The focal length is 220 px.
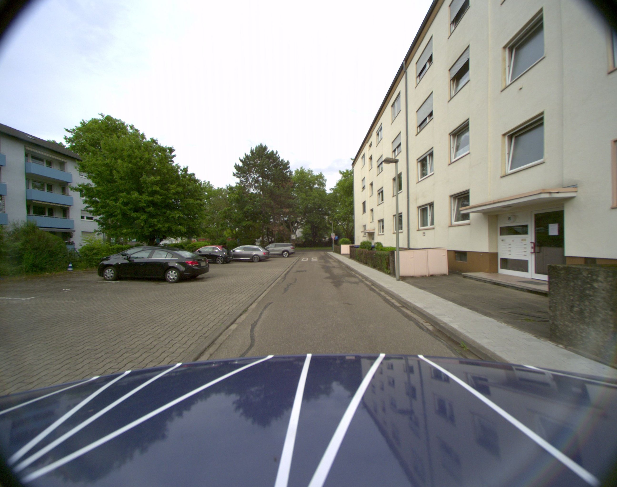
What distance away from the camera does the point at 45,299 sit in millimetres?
6707

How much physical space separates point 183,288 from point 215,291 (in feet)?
5.65

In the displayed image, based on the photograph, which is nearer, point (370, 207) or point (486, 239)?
point (486, 239)

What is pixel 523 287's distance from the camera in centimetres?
594

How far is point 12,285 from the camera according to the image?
8.72 meters

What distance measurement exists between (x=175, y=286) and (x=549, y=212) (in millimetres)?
12801

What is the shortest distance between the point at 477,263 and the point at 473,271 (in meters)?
0.38

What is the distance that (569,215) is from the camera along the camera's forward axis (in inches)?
202

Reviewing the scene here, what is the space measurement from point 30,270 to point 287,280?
12.1m

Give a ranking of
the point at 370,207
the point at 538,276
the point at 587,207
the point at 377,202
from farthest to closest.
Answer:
the point at 370,207 → the point at 377,202 → the point at 538,276 → the point at 587,207

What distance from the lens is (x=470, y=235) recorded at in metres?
8.37

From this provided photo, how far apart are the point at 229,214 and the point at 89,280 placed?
720 inches

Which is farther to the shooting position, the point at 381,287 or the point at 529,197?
the point at 381,287

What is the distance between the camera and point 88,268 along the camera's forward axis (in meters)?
12.8

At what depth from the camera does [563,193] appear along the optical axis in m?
5.22

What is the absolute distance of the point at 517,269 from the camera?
8448 millimetres

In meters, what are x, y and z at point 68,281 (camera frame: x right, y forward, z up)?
(-10.55, 9.49, -1.57)

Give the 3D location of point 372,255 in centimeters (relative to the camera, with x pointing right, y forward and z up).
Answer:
(341, 1171, -51)

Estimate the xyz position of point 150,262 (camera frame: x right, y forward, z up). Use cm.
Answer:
(-677, 920, -69)

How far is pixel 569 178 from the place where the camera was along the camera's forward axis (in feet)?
16.8

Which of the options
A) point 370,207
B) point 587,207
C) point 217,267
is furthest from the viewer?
point 370,207

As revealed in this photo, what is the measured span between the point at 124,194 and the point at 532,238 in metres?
22.8
